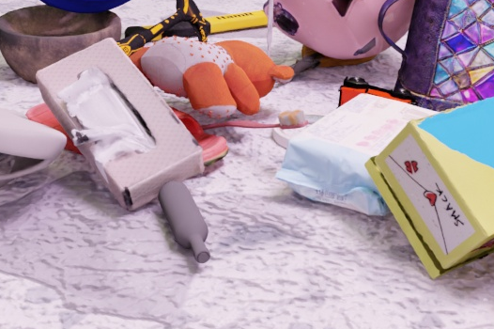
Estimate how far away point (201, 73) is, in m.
0.940
